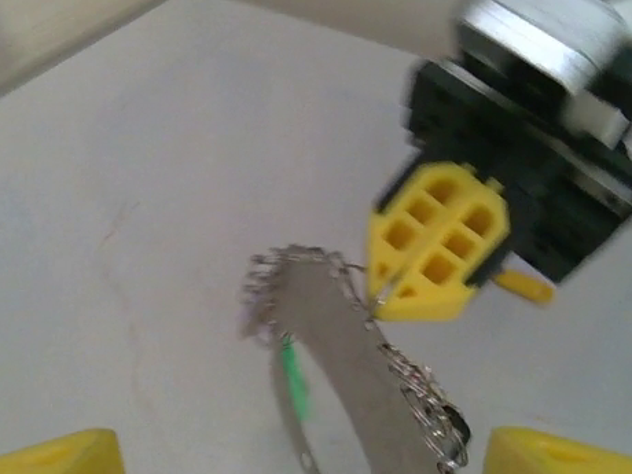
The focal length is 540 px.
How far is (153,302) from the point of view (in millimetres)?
400

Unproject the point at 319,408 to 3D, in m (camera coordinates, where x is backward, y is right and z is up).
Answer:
(-0.355, 0.002, -0.114)

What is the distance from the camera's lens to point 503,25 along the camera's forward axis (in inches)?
6.37

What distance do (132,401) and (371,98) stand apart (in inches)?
16.76

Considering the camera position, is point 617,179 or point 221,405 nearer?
point 617,179

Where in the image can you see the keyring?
(329, 324)

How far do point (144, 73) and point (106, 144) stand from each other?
0.135m

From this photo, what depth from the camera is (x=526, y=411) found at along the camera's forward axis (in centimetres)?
36.9

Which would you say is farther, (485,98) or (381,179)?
(381,179)

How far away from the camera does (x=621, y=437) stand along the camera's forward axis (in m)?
0.362

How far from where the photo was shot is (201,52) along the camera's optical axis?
660mm

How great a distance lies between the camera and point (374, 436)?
226 mm

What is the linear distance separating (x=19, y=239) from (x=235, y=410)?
0.768 ft

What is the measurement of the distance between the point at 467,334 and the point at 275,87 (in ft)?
1.186

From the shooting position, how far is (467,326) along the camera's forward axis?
413 millimetres

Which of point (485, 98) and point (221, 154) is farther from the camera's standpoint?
point (221, 154)

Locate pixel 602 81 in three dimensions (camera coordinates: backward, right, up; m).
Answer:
(-0.159, 0.082, 0.045)

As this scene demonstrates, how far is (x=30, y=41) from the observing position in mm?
609

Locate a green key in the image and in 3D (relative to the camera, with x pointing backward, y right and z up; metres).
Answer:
(291, 374), at (-0.365, -0.017, -0.094)
